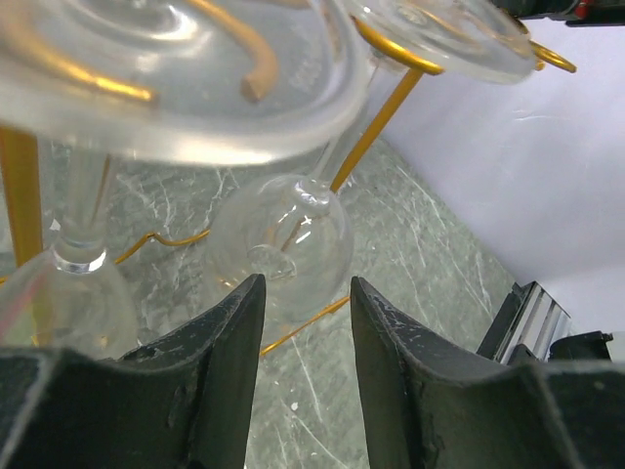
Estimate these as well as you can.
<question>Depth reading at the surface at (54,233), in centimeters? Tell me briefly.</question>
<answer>The surface at (54,233) lies at roughly 36.4 centimeters from the camera.</answer>
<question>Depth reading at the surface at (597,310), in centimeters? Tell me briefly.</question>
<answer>The surface at (597,310) lies at roughly 69.2 centimeters from the camera.</answer>
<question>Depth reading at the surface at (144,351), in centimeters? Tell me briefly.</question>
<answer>The surface at (144,351) lies at roughly 8.6 centimeters from the camera.</answer>
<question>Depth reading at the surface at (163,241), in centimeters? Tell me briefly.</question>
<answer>The surface at (163,241) lies at roughly 41.2 centimeters from the camera.</answer>
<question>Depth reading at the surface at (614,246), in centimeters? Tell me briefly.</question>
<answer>The surface at (614,246) lies at roughly 63.7 centimeters from the camera.</answer>
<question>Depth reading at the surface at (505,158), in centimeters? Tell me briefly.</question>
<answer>The surface at (505,158) lies at roughly 69.2 centimeters from the camera.</answer>
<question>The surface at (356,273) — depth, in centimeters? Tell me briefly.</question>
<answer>From where the picture was taken, the surface at (356,273) is about 52.7 centimeters away.</answer>
